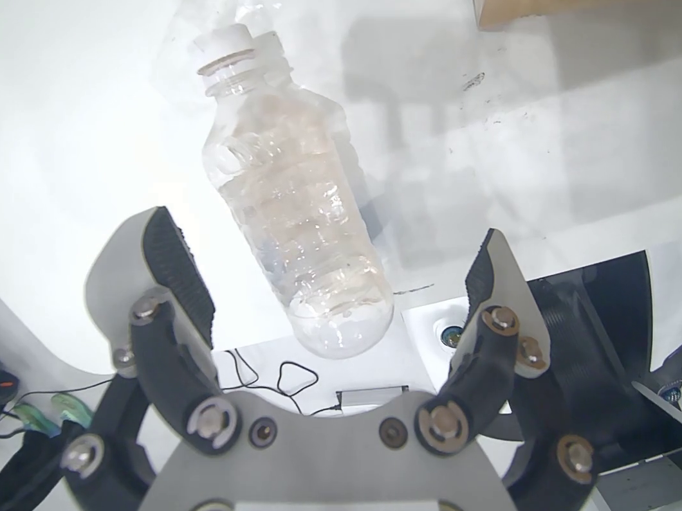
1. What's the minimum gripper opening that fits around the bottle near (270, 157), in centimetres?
Around 6.0 cm across.
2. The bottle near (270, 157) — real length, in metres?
Roughly 0.179 m.
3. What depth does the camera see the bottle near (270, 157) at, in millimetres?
I'd estimate 143 mm.
